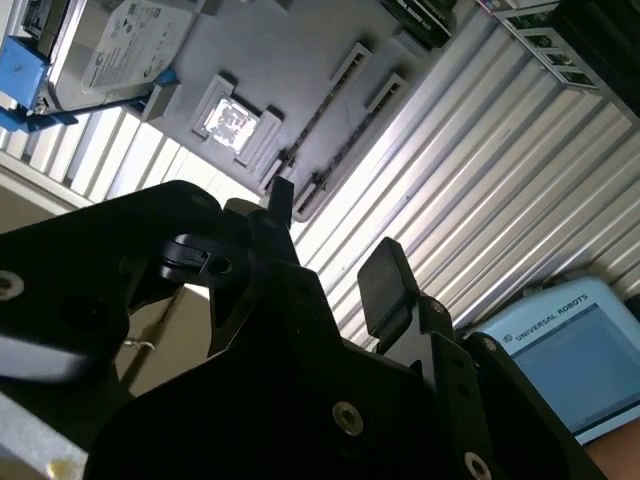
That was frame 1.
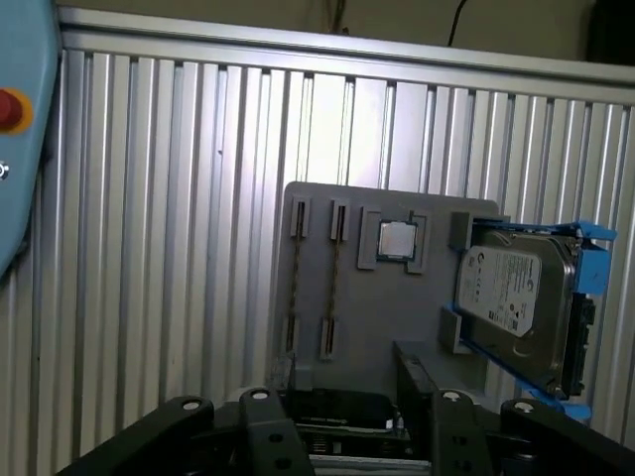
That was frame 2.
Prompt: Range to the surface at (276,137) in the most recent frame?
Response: 366mm

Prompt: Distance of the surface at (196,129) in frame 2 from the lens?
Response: 363mm

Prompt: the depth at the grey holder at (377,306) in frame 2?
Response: 374mm

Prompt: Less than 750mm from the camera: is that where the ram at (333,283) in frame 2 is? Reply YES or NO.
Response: YES

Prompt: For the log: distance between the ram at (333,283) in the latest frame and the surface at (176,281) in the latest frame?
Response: 149mm

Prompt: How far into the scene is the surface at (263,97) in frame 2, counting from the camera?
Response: 363mm

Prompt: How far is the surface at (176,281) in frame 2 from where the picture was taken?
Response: 371mm

